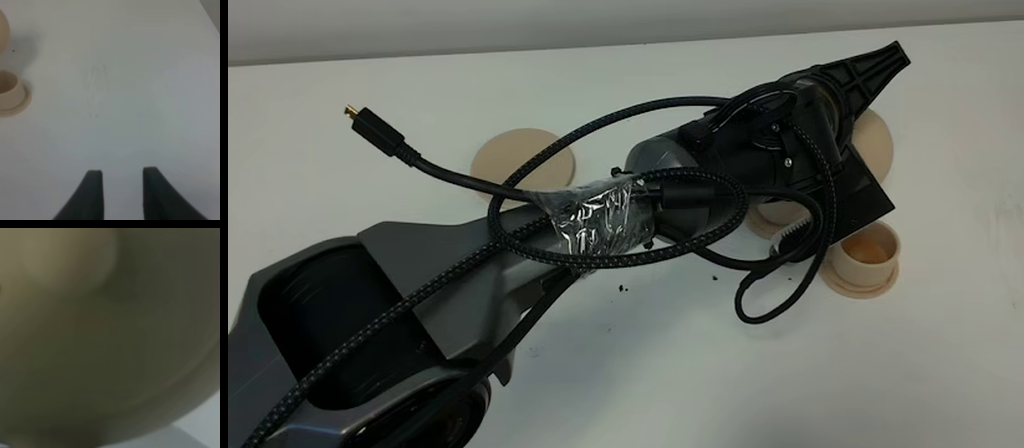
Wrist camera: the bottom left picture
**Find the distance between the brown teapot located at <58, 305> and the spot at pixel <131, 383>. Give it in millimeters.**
19 mm

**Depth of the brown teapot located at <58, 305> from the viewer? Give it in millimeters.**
92 mm

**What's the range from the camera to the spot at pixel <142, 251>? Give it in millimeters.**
92 mm

